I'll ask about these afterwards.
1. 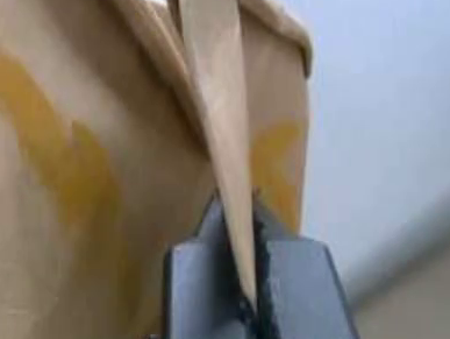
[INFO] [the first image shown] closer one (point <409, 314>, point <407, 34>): point <409, 314>
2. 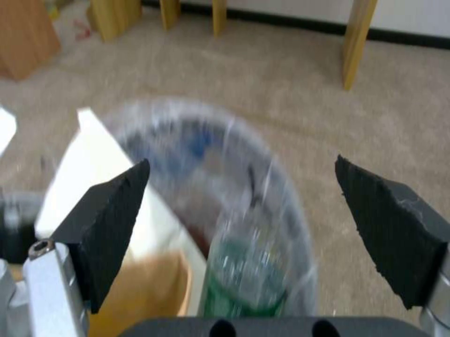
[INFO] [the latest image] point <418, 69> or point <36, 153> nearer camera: point <36, 153>
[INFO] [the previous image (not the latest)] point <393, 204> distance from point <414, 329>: 0.5 metres
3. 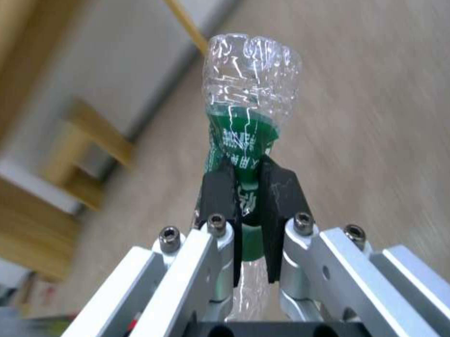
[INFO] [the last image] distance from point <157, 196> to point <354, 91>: 0.7 metres
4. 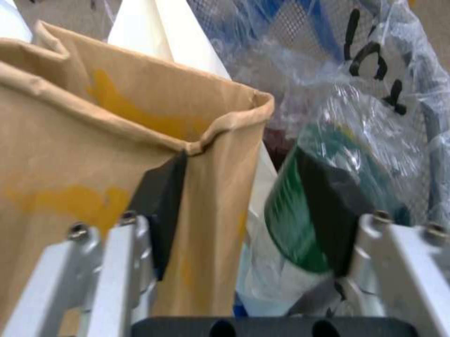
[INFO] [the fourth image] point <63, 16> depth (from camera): 1.0 metres
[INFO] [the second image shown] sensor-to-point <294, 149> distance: 0.8 metres
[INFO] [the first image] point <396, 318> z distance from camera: 1.6 metres
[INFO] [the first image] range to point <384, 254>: 1.9 metres
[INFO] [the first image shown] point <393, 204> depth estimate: 1.9 metres
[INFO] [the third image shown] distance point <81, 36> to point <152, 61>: 0.4 metres
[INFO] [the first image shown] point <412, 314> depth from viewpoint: 1.6 metres
